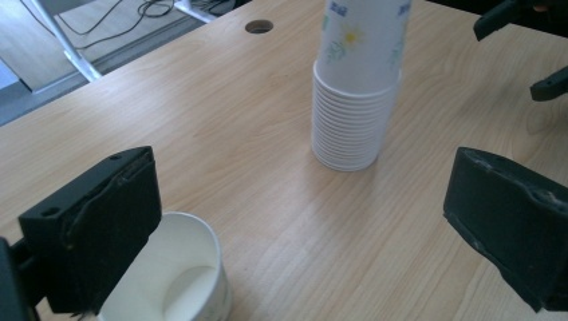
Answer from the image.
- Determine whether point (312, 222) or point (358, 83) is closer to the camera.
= point (358, 83)
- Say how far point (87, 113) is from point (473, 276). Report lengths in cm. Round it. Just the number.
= 46
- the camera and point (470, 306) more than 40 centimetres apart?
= No.
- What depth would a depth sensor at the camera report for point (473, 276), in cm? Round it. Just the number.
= 23
